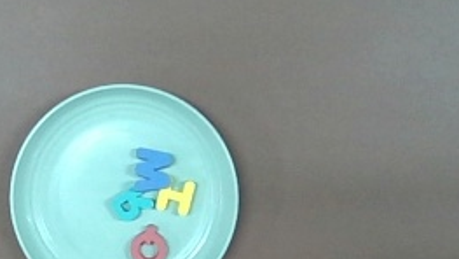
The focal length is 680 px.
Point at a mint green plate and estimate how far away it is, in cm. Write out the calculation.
Position in the image: (77, 158)
Edges: (11, 197), (238, 197)
Size in pixels = 238 - 11 = 227 px
Actual size: about 19.8 cm
Distance = focal length * actual size / size in pixels = 680 * 19.8 / 227 = 59.3 cm
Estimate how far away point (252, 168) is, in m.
0.610
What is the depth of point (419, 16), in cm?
58.7
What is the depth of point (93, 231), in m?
0.616
